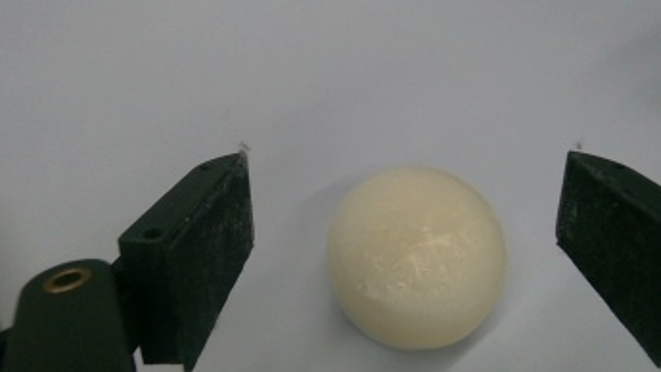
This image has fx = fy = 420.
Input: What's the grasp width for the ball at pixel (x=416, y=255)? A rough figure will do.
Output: 63mm
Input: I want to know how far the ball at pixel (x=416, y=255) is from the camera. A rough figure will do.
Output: 143mm
